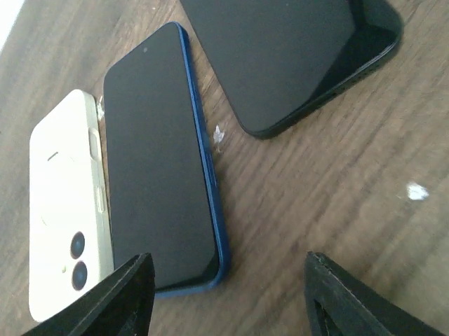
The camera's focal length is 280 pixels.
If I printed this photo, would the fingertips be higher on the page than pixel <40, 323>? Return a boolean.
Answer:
true
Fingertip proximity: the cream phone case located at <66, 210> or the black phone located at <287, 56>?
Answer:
black phone
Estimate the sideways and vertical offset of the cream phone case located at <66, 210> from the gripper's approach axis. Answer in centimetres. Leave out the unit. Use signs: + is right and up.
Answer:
-10.5, -2.6
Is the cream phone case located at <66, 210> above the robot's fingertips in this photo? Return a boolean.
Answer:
true
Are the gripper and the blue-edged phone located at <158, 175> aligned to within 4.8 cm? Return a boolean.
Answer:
true
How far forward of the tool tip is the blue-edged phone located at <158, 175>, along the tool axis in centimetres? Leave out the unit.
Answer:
5.8
